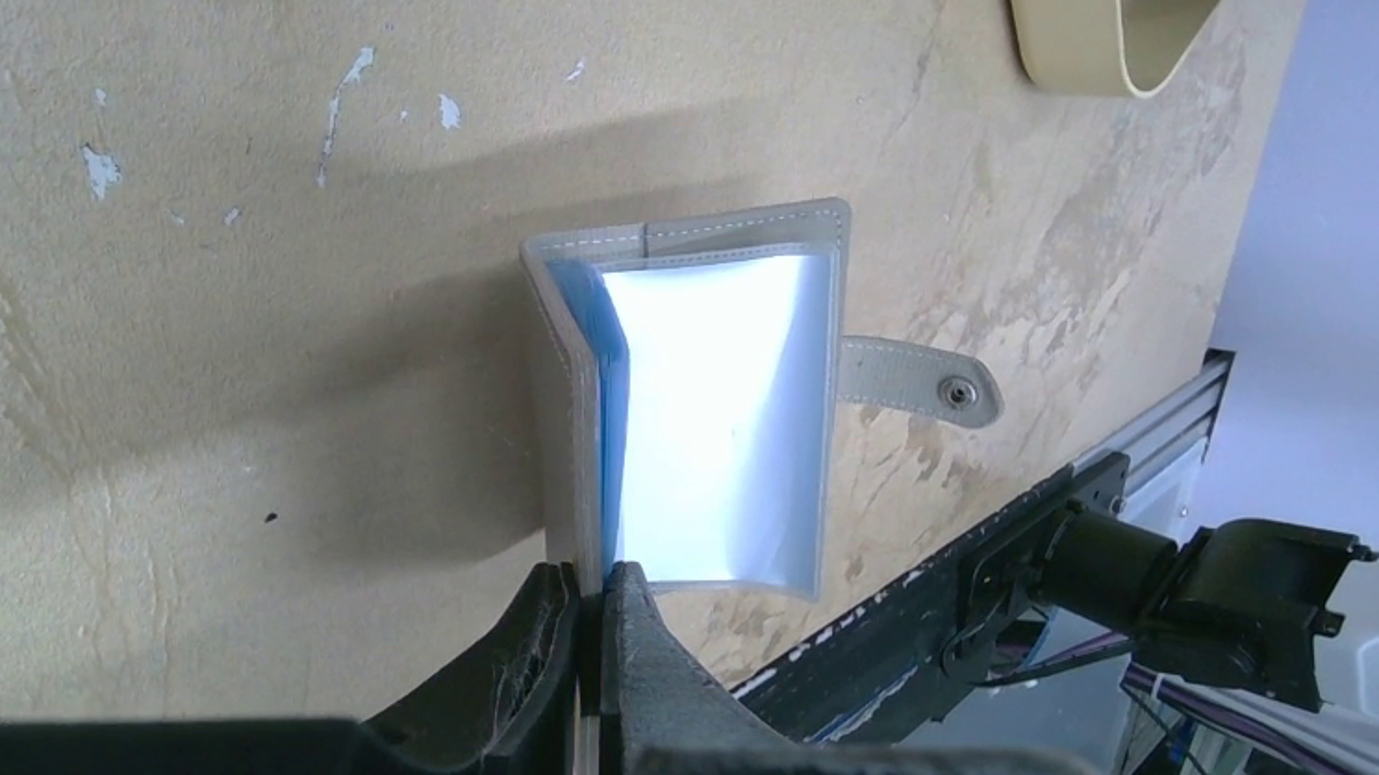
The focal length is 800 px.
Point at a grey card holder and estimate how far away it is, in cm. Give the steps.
Pixel: (697, 364)
Edge pixels: (750, 210), (785, 592)
Apparent size = √((785 - 750)² + (592 - 210)²) = 384 px
Actual size ≈ 10.1 cm
Distance from the camera = focal length · actual size / apparent size = 800 · 10.1 / 384 = 21.0 cm
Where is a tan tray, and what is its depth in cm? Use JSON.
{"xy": [1101, 39], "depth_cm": 28.3}
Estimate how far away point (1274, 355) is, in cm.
61.4
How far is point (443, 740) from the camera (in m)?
0.07
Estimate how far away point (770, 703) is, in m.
0.35
